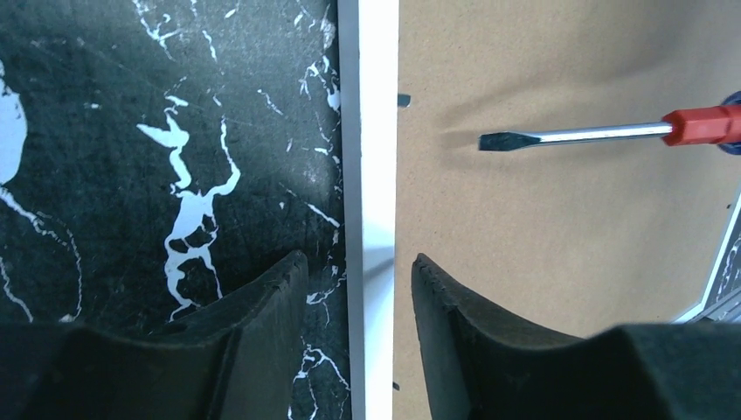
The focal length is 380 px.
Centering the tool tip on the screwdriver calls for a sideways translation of 0.125 m to the right.
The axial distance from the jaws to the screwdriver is 0.029 m.
